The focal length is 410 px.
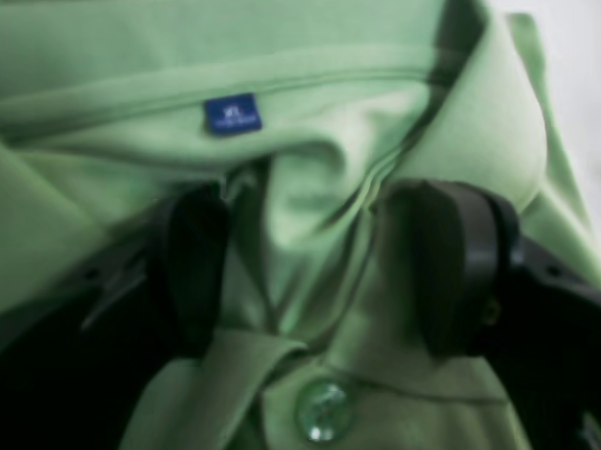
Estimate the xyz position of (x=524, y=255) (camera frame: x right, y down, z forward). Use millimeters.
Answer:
(44, 6, 76)

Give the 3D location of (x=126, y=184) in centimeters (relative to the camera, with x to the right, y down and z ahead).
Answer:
(-4.6, -1.1, 11.3)

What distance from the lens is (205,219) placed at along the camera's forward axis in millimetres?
99

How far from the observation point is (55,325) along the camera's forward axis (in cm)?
6.6

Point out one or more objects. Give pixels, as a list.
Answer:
- button (324, 409)
- blue size label (232, 115)

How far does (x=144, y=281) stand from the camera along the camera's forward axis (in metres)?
0.080

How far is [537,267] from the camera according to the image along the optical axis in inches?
2.90

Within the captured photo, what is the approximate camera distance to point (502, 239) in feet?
0.254

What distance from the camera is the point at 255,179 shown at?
111 mm

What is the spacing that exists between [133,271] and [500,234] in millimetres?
72

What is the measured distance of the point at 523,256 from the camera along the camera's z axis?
0.076m

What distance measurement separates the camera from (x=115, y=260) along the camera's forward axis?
0.084 metres
